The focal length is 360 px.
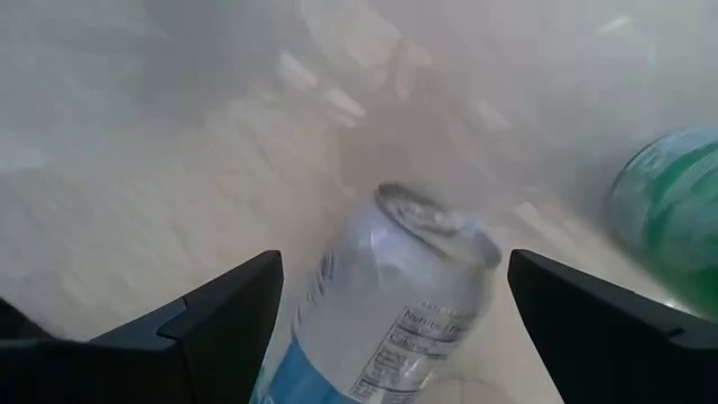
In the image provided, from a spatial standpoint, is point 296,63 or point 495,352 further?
point 495,352

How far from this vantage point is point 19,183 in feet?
0.717

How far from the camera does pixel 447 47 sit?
155 mm

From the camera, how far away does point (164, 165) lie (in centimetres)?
19.6

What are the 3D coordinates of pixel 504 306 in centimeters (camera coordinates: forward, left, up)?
(18.2, -7.0, -5.2)

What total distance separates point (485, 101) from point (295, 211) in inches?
4.15

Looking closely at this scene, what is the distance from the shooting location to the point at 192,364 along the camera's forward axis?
0.062 m

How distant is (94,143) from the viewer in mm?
201

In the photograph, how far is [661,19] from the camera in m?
0.139

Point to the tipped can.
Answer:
(381, 303)

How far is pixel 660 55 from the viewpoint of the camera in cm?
14.2

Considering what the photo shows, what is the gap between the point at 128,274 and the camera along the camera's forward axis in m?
0.221

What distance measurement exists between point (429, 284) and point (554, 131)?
0.304ft

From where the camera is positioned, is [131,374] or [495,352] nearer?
[131,374]

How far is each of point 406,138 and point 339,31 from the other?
56mm

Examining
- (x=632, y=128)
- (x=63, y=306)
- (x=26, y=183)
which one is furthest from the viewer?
(x=63, y=306)

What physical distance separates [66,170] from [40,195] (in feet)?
0.094

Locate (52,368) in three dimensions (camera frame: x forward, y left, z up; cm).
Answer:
(3.7, 3.3, -1.7)
